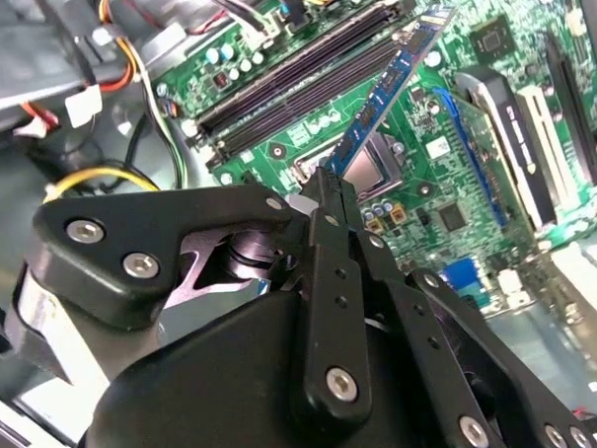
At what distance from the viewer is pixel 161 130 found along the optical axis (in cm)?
26.7

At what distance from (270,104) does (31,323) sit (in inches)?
8.01

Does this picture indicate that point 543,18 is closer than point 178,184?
Yes

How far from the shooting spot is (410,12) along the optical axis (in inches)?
8.56

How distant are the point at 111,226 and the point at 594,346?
253mm

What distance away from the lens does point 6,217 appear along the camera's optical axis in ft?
0.84

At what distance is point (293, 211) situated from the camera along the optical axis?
0.13 metres

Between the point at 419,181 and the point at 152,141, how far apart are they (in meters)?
0.20

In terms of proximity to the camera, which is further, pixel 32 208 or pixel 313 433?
pixel 32 208

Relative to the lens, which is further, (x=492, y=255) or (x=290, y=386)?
(x=492, y=255)

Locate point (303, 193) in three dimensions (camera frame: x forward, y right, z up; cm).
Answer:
(16.4, 0.2, 1.3)

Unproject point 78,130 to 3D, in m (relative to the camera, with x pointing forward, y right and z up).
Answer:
(0.286, -0.162, 0.069)

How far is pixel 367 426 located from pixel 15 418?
0.647ft

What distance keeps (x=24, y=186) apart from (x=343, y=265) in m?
0.27

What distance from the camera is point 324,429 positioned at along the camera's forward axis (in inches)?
2.42

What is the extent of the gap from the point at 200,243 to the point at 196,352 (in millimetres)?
35

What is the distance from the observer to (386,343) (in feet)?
0.30

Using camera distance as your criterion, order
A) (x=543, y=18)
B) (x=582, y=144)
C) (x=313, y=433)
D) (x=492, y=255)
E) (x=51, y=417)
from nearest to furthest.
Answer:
(x=313, y=433) → (x=51, y=417) → (x=543, y=18) → (x=582, y=144) → (x=492, y=255)

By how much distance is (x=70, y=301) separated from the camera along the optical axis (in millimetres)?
71

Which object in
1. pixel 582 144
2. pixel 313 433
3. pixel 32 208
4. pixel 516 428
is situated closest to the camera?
pixel 313 433

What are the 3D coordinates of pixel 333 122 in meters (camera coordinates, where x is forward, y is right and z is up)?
(0.258, 0.023, 0.067)

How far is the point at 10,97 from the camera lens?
0.15 meters

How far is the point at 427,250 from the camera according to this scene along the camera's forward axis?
0.976 ft
